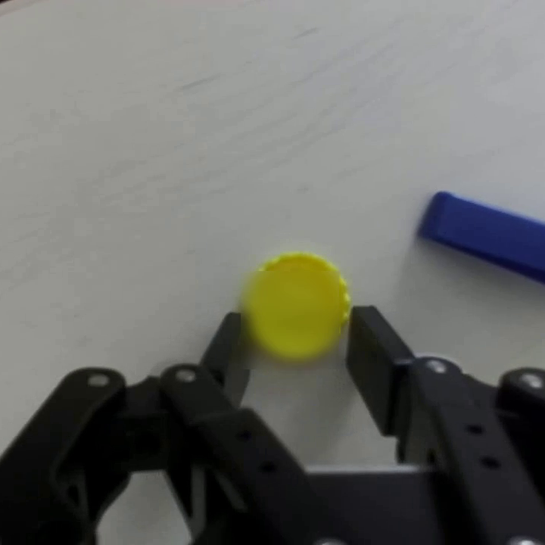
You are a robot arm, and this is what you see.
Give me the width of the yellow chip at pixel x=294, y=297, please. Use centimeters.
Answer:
3.1 cm.
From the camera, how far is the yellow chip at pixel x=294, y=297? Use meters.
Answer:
0.164 m.
